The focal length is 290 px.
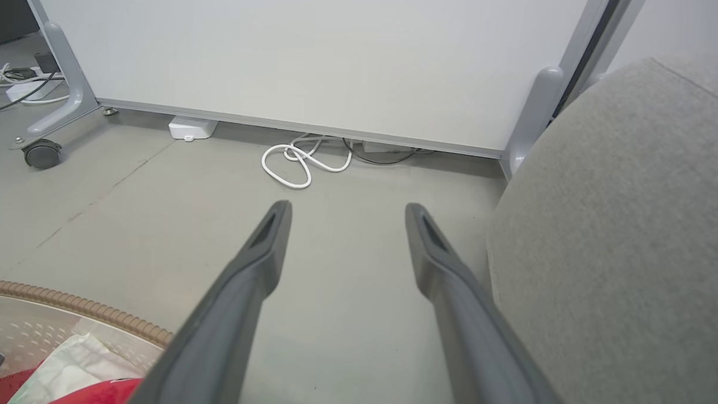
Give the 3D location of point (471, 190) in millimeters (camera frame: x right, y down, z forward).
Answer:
(227, -23, 595)

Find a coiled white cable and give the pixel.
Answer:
(302, 160)

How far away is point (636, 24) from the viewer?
0.394 metres

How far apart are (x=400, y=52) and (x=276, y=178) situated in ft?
1.070

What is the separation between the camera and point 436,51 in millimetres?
466

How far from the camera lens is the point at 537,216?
0.769ft

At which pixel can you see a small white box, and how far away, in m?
[193,127], 0.657 m

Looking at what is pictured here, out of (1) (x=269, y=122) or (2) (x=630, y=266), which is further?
(1) (x=269, y=122)

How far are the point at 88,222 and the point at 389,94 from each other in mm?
572

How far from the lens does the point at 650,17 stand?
0.384m

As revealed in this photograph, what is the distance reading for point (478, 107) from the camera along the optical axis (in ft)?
1.698

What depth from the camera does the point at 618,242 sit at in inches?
5.92

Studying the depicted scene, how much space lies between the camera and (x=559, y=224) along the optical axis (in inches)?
7.99

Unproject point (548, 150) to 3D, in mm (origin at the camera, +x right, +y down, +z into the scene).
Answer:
(163, -45, 250)

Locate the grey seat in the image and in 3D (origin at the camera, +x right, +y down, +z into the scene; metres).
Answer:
(612,221), at (0.139, 0.011, 0.158)

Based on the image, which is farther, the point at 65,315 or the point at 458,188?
the point at 458,188

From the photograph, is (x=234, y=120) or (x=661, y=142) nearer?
(x=661, y=142)

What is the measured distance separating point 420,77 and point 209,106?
44.5 centimetres

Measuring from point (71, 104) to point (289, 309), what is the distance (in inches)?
27.59

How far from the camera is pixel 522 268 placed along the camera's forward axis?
23.9 centimetres

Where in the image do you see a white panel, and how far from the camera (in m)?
(329, 57), 0.501 m
